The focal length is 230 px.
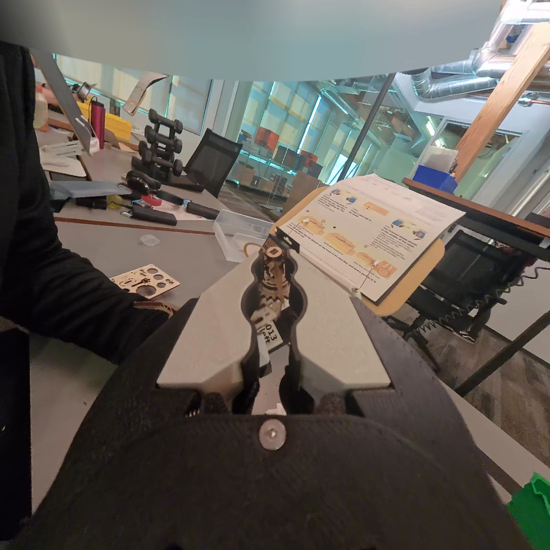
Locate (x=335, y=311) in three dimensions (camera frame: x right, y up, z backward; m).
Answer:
(0.023, -0.014, -0.088)

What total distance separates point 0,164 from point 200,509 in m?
0.317

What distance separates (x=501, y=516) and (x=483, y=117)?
314.4 cm

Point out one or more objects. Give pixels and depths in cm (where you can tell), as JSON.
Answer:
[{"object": "punched-out plywood sheet", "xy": [145, 280], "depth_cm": 48.4}, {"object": "open instruction sheet", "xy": [366, 232], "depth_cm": 52.1}, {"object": "white labelled tag", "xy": [272, 336], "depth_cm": 32.7}, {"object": "tan reading stand", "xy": [413, 285], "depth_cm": 44.3}, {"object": "clear plastic box", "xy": [238, 235]}, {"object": "grey table", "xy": [125, 253], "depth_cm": 56.1}]

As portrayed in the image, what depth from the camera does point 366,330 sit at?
0.262ft

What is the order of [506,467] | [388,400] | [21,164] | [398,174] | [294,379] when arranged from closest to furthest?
[388,400], [21,164], [294,379], [506,467], [398,174]

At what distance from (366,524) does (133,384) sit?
2.36 inches

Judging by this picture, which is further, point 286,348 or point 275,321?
point 286,348

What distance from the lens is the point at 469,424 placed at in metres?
0.511

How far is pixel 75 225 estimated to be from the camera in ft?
1.895

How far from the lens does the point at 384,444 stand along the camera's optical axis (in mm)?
48

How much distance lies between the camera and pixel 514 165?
2880 millimetres

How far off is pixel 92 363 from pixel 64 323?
0.216 feet

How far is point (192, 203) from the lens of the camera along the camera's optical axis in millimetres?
969

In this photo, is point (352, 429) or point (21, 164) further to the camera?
point (21, 164)

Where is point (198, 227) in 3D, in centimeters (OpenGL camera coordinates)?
(-28.7, 18.0, -86.4)

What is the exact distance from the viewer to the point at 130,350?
298 mm

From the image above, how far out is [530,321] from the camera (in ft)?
10.529
